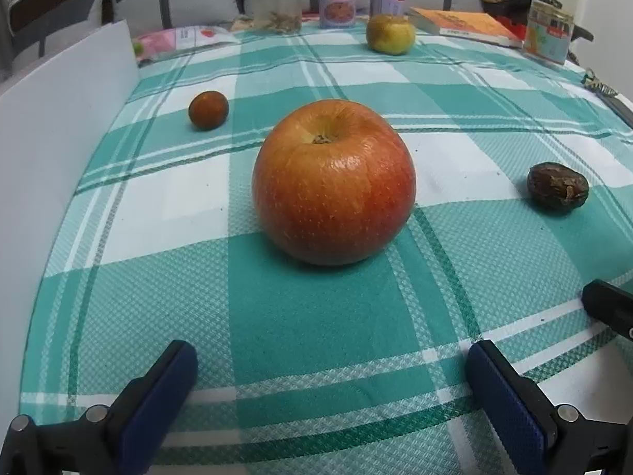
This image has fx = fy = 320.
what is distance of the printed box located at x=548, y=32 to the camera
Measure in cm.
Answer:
About 36.2 centimeters.
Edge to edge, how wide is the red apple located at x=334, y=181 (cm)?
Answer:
About 6.2 centimeters, judging by the image.
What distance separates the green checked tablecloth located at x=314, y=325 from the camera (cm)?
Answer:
Roughly 11.7 centimeters from the viewpoint.
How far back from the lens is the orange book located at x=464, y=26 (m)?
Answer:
0.458 meters or so.
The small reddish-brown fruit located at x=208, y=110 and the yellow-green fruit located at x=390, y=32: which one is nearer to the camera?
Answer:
The small reddish-brown fruit is closer.
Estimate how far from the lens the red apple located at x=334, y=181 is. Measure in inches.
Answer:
3.9 inches, roughly.
